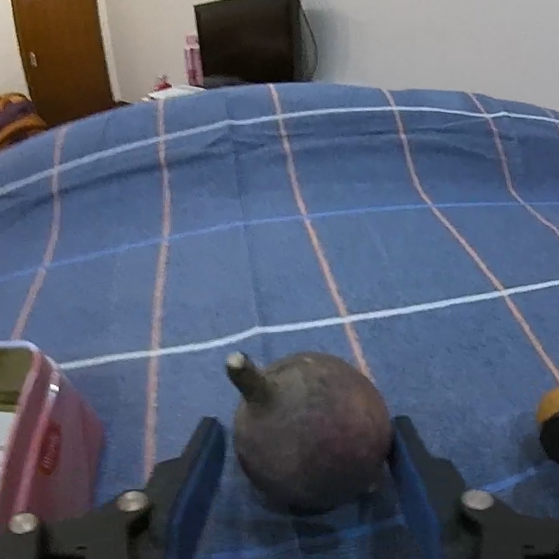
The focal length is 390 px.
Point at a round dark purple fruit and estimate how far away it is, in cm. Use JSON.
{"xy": [313, 426], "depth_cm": 9.5}
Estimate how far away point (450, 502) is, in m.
0.076
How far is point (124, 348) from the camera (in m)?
0.166
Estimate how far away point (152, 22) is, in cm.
201.9
